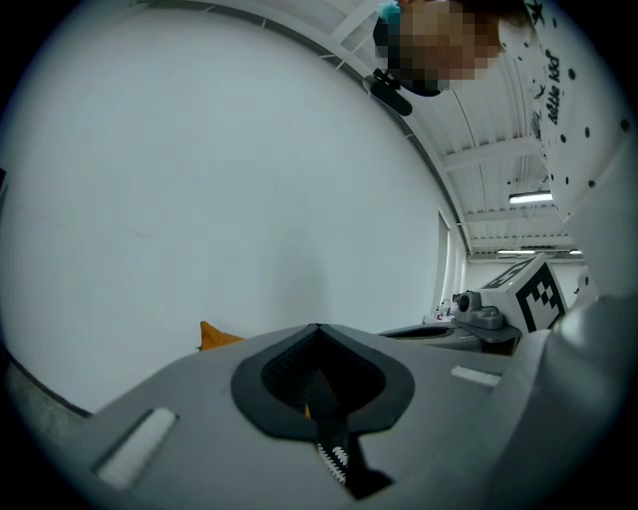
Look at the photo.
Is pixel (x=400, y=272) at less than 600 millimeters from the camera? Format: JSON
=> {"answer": false}
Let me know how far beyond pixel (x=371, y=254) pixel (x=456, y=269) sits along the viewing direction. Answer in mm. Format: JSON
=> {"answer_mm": 1848}
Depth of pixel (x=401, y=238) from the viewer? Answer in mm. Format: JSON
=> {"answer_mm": 1033}
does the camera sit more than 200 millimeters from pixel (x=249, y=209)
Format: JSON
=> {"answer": true}
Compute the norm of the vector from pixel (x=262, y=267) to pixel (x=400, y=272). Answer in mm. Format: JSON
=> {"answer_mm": 951}
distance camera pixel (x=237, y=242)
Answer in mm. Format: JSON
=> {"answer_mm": 460}
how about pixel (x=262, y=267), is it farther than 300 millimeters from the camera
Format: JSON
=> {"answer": true}
